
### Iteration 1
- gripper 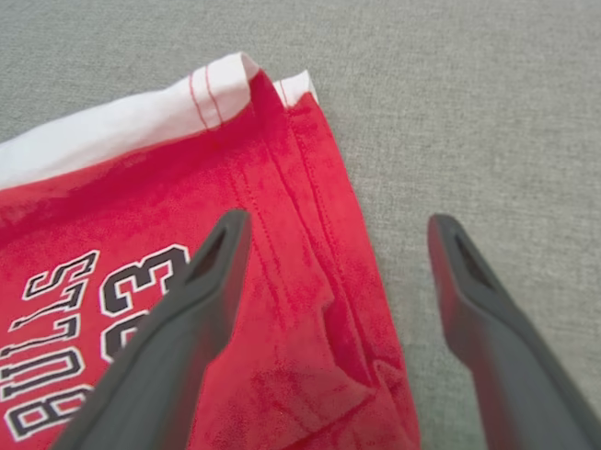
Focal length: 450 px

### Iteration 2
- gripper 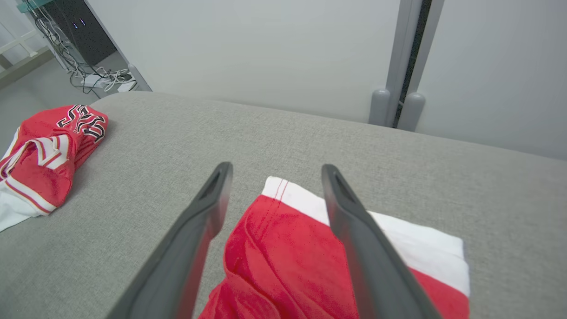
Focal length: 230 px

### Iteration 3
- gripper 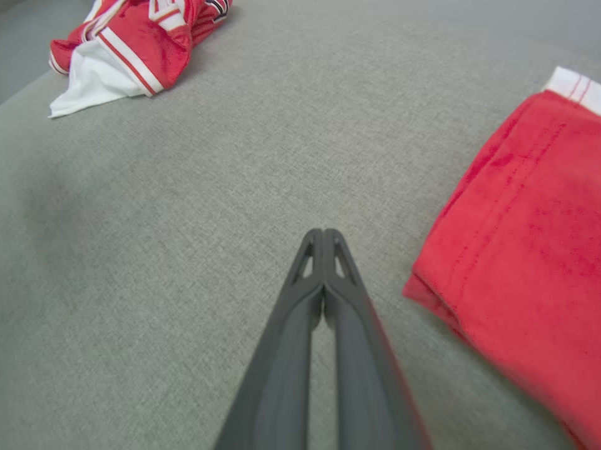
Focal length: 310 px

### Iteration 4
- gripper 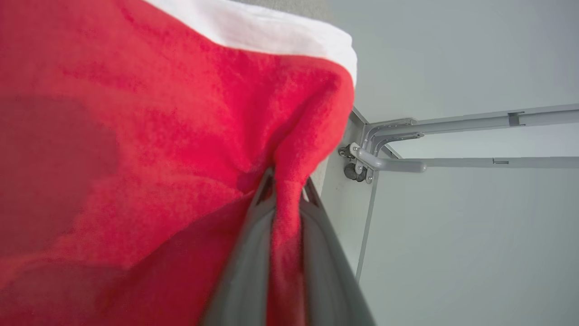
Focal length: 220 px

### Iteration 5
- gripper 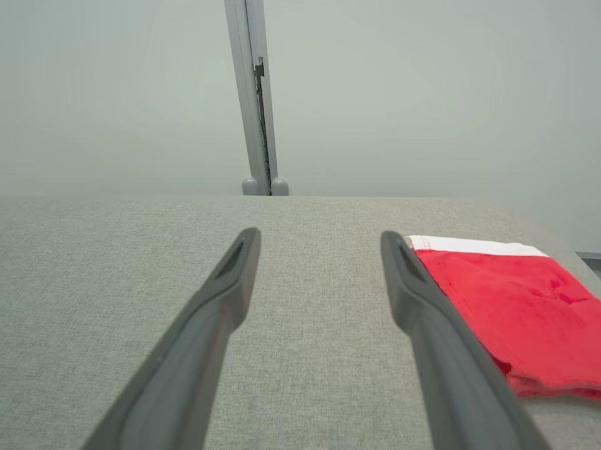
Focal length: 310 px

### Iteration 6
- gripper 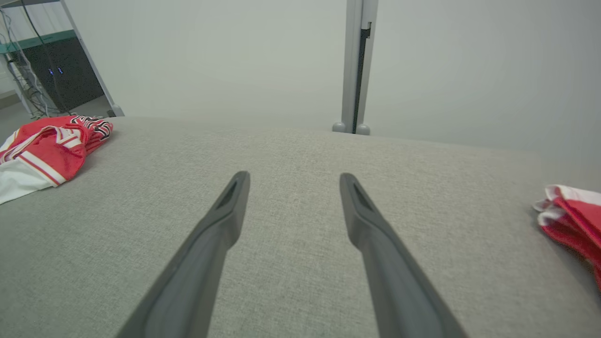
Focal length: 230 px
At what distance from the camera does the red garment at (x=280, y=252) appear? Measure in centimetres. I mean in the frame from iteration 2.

15.5

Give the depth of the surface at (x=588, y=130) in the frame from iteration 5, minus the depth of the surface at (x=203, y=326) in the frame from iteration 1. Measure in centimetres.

47.8

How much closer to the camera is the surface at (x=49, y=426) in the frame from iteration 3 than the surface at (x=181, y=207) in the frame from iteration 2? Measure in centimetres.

8.3

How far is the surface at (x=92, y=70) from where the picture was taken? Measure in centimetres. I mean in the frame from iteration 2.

166.6

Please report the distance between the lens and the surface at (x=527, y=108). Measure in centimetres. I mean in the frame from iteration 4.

52.9

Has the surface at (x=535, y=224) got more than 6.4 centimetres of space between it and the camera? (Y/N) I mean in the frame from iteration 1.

Y

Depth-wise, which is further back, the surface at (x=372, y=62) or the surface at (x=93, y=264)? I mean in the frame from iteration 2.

surface at (x=372, y=62)

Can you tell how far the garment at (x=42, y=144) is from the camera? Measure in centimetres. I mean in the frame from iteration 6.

31.3

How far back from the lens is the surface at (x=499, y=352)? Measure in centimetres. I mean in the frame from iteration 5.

17.8

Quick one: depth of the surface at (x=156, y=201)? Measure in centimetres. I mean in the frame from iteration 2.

25.7

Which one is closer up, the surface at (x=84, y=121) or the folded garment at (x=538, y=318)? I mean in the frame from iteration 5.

folded garment at (x=538, y=318)

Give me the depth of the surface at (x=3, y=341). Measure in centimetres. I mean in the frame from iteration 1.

15.4

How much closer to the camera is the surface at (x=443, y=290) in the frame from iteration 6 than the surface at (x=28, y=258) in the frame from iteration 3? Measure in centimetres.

5.3

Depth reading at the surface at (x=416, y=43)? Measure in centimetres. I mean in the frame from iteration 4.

49.9

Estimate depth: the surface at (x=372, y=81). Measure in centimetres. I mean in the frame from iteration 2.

51.4

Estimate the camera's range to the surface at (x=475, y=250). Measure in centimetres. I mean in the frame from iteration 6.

19.9

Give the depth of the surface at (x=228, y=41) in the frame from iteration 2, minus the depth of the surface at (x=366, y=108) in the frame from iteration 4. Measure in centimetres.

-12.3

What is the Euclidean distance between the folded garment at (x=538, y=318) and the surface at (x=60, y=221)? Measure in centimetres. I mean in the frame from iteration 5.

52.5

